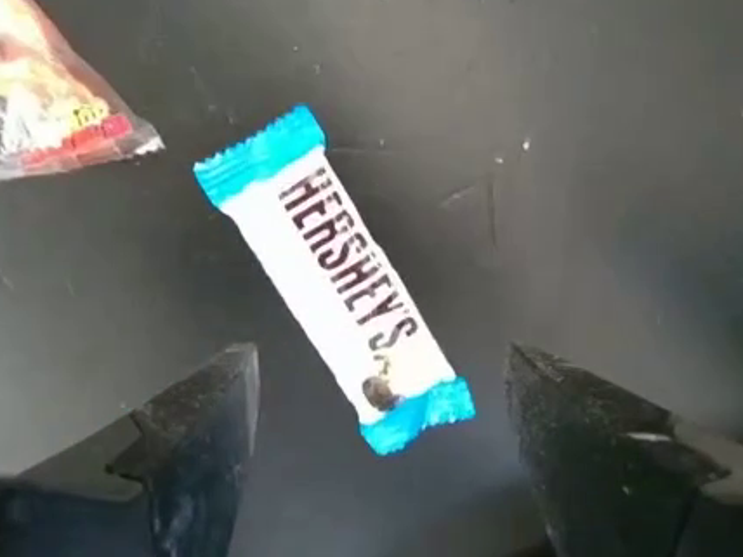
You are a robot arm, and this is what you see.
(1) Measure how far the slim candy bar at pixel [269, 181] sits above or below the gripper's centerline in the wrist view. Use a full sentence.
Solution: Relative to where the jaws point in the wrist view, the slim candy bar at pixel [269, 181] is 2.6 cm up.
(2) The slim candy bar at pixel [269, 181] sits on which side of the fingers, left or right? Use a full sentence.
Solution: The slim candy bar at pixel [269, 181] lies to the gripper's left.
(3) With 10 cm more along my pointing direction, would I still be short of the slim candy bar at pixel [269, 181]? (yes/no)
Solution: No
